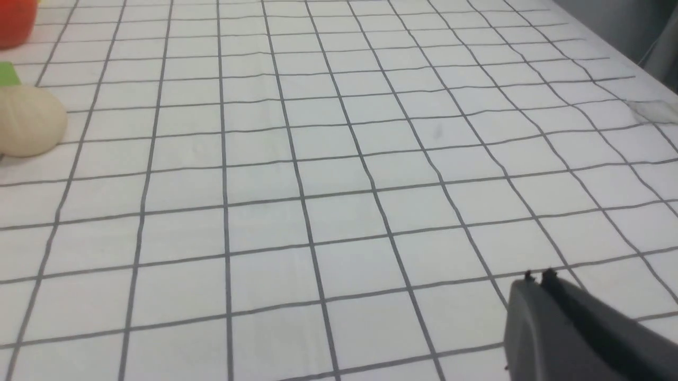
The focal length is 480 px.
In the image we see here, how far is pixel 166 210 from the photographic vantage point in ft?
0.969

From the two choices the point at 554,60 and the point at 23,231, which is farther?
the point at 554,60

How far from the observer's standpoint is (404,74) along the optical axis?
0.432m

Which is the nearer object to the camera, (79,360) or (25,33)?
(79,360)

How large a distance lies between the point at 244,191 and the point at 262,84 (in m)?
0.134

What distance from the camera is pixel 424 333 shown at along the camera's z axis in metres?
0.244

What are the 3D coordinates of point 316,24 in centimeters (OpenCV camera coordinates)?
(-3.4, -18.1, 49.7)

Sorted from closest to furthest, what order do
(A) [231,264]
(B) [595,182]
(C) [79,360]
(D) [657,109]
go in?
(C) [79,360] < (A) [231,264] < (B) [595,182] < (D) [657,109]

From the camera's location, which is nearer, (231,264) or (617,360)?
(617,360)

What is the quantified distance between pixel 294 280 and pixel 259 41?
0.945 feet

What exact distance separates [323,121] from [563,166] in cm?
17.9

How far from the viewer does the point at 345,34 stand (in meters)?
0.484

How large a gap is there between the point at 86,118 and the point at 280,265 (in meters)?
0.204

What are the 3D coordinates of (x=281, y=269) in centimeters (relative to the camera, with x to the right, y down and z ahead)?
(-3.8, 3.9, 26.8)

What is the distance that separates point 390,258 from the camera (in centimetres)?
27.7

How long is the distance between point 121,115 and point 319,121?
0.488 feet

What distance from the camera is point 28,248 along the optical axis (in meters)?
0.268

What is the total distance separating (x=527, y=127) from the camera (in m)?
0.381

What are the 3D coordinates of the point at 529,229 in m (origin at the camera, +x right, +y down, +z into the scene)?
(0.112, 0.019, 0.300)

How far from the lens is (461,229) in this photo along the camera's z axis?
0.973 ft

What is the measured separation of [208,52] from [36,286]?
0.865ft

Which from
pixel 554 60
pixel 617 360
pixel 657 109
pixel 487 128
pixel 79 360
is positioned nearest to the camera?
pixel 617 360

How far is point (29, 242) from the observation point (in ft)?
0.891
